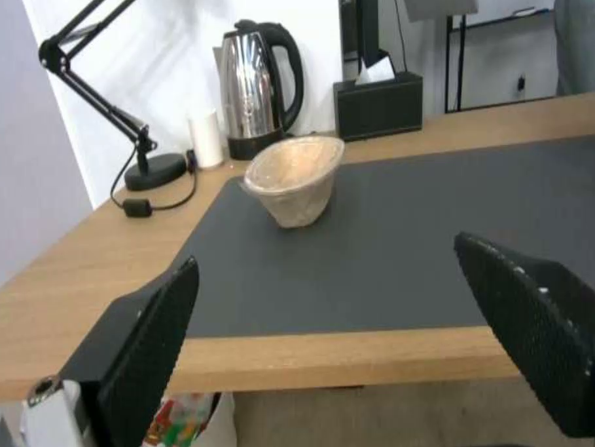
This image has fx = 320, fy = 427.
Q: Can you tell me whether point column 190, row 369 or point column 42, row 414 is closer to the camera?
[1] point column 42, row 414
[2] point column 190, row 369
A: 1
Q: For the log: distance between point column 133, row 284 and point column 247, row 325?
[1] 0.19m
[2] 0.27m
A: 1
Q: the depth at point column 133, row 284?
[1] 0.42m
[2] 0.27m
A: 1
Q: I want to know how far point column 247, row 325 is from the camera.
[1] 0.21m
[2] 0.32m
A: 2
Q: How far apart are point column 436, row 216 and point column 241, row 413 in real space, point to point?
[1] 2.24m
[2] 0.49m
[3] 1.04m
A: 3
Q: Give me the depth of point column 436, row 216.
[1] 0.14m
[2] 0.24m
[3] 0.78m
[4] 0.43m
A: 4
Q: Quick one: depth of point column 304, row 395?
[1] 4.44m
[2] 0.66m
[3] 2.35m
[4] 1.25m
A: 4
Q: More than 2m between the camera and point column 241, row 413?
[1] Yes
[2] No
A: 2
